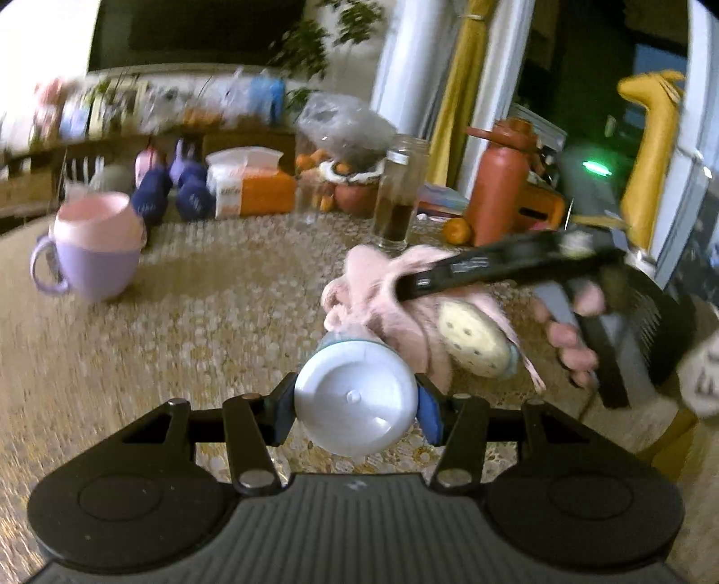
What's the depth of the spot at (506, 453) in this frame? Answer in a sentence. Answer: It's about 0.236m away.
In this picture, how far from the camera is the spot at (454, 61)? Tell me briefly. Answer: Roughly 1.326m.
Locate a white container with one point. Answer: (355, 400)
